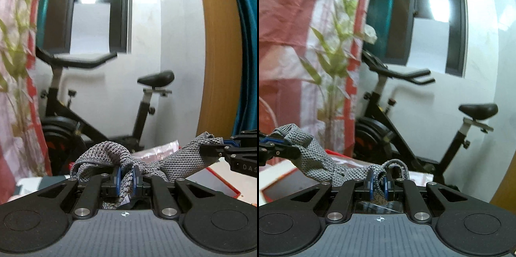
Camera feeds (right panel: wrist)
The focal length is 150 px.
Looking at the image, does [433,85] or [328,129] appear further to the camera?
[433,85]

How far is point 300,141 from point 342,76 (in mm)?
617

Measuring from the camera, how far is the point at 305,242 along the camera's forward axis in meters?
0.033

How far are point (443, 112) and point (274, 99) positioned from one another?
1.087 metres

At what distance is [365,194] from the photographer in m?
0.083

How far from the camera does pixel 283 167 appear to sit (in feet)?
1.434

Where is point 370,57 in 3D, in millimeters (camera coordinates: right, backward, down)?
(-106, -883, -462)

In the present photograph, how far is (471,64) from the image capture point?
3.232 ft

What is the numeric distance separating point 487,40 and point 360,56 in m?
1.109

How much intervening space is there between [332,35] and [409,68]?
2.377 feet

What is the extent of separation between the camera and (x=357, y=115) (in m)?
1.014

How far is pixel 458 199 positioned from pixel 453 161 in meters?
1.213

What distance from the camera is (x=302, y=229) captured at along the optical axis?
39 millimetres

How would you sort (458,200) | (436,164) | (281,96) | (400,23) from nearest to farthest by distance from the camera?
(458,200)
(281,96)
(436,164)
(400,23)

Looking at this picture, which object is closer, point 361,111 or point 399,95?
point 361,111

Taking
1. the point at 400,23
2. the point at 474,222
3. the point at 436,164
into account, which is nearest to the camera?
the point at 474,222

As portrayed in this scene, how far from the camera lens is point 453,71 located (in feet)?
3.819

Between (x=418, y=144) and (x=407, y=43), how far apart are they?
99.1cm

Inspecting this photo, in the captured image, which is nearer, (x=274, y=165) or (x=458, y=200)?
(x=458, y=200)

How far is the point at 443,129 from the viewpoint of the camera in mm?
1119

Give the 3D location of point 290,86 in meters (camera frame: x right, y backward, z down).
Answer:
(-0.361, -0.451, -0.164)

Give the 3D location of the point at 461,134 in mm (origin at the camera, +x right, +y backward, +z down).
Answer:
(455, -825, 31)

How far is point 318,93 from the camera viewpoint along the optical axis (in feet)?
1.963
